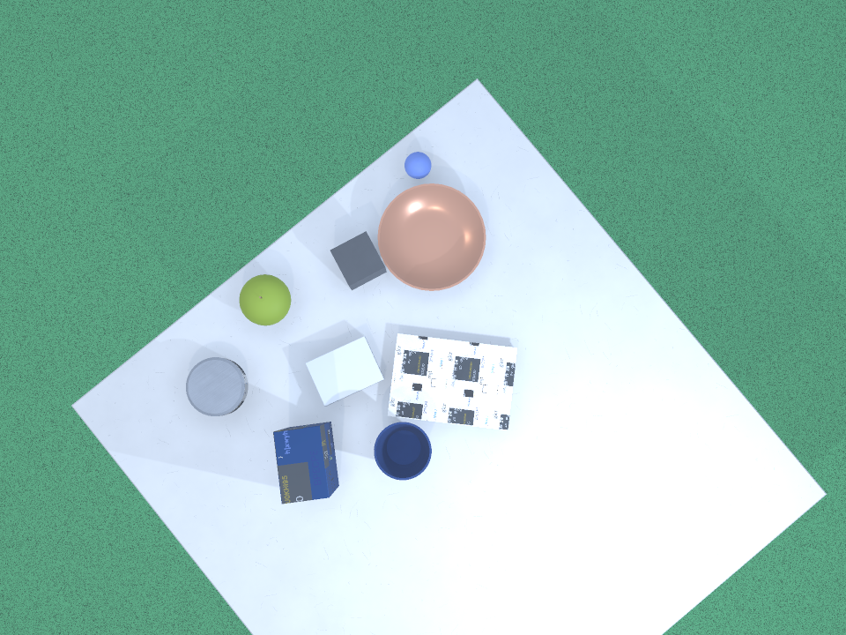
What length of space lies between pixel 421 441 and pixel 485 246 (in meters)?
0.296

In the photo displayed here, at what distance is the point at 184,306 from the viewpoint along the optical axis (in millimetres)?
2037

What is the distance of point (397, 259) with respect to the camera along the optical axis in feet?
4.641

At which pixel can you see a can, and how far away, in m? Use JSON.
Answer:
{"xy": [217, 386], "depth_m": 1.379}

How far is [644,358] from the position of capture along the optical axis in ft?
4.656

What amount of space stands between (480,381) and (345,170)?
0.817m

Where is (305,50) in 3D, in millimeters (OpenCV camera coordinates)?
(-254, -577, 2080)

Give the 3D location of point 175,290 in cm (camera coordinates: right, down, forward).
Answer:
(-52.4, -5.7, 204.0)

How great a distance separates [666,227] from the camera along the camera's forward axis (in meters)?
2.053

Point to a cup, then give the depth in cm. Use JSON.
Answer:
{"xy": [403, 451], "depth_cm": 140.4}

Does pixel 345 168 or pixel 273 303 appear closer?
pixel 273 303

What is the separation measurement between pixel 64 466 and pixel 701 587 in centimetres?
131.0

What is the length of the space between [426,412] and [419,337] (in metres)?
0.109

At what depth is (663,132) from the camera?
2.069m

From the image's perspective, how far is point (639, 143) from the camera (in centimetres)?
206.7

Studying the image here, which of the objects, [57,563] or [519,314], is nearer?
[519,314]

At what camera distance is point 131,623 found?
198.8 cm

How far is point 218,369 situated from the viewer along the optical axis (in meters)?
1.381
